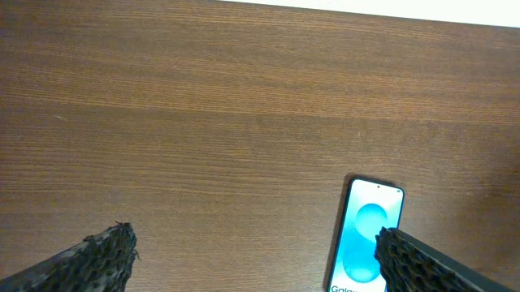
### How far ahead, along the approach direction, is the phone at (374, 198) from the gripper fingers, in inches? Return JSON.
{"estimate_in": 8.3}

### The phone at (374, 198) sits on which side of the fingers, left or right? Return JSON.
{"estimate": "right"}

